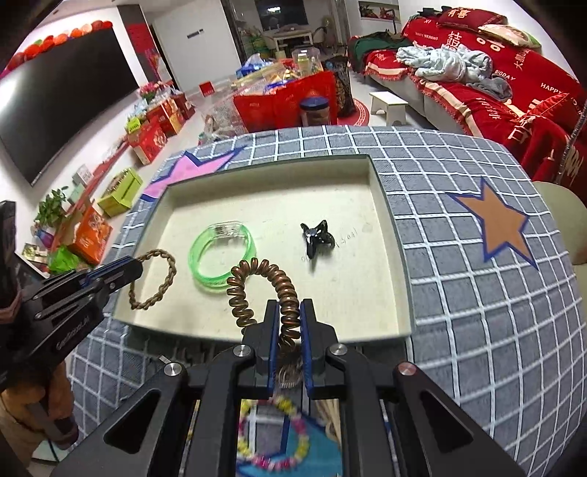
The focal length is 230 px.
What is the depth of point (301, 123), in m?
0.656
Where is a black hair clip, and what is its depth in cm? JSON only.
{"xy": [314, 236], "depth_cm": 21.3}
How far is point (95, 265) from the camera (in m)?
1.143
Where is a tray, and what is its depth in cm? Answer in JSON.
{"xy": [357, 287], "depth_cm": 19.3}
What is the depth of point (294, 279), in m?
0.209
